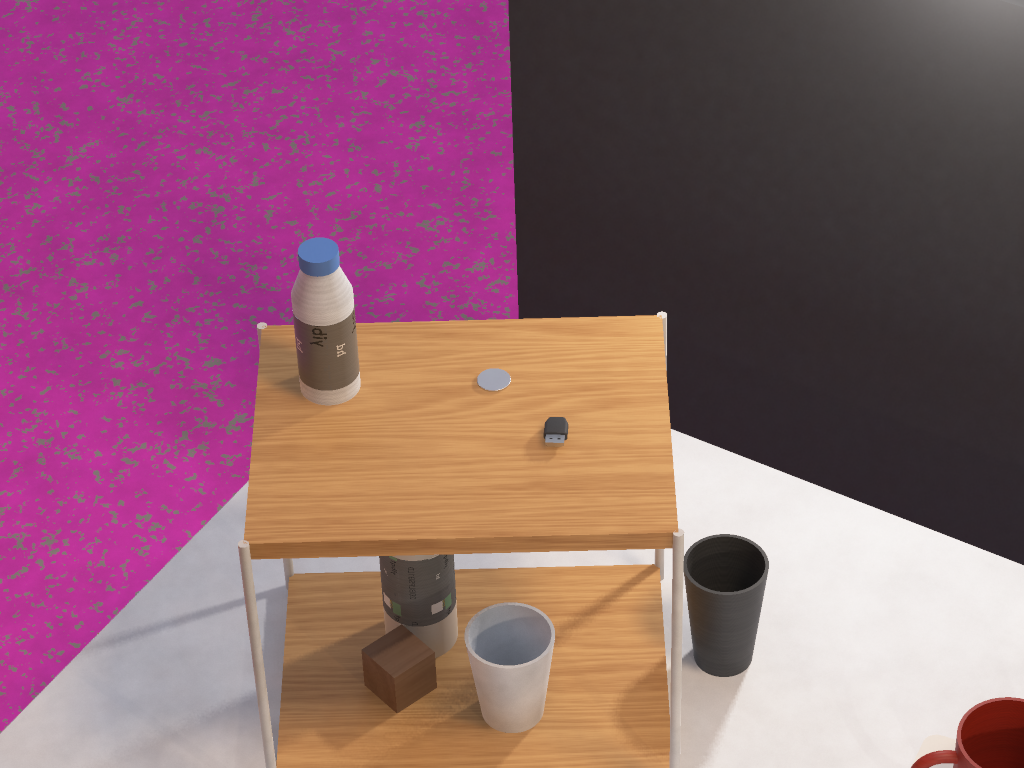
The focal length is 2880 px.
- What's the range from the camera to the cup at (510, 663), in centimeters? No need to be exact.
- 231 centimeters
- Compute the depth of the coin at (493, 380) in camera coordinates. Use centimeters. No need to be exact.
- 220 centimeters
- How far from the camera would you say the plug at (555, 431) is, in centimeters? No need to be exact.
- 214 centimeters
